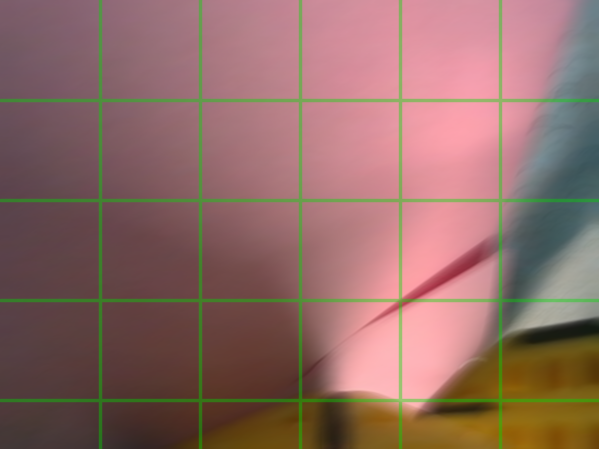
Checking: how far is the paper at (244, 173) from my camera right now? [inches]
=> 2.1 in.
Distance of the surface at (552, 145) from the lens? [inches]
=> 4.4 in.
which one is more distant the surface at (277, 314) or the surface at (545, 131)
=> The surface at (545, 131).
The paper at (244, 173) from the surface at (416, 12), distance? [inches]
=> 1.2 in.
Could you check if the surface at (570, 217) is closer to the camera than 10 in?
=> Yes.
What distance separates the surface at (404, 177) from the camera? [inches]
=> 2.9 in.
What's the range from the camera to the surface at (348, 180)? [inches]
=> 2.6 in.
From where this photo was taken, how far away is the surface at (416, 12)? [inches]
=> 2.3 in.
